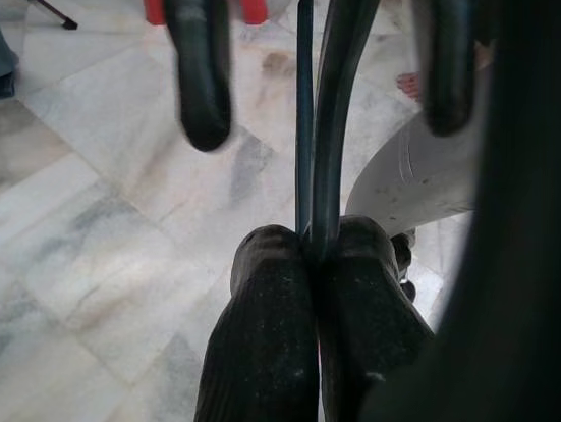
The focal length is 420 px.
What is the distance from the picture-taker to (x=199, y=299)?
2.767 ft

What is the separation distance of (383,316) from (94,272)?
2.978 ft

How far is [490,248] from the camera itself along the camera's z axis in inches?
2.66

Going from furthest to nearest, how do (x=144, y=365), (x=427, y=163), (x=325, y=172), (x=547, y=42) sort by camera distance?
(x=144, y=365) > (x=427, y=163) > (x=325, y=172) > (x=547, y=42)

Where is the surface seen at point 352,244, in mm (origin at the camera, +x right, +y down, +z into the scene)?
(14, 6, 80)

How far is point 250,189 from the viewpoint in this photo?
3.083 feet

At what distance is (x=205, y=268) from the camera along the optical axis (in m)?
0.868

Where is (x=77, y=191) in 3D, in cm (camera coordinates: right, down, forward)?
(-46.4, -4.5, 94.5)

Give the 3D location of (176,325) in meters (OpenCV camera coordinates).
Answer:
(-0.207, 0.229, 0.824)

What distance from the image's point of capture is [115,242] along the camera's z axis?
896 millimetres

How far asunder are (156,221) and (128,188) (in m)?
0.111

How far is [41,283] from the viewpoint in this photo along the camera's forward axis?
0.866 m

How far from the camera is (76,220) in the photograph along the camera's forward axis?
91.8 cm

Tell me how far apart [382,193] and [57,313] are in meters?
0.762

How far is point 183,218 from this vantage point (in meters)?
0.913

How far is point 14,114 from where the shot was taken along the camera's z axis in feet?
3.390

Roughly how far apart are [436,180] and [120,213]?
77.7cm

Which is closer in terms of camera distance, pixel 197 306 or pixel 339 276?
pixel 339 276

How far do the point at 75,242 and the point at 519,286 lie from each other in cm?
96.8

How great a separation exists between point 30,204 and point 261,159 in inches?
21.16

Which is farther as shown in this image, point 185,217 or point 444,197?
point 185,217

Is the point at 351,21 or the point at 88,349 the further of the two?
the point at 88,349

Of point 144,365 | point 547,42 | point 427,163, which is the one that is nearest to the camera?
point 547,42
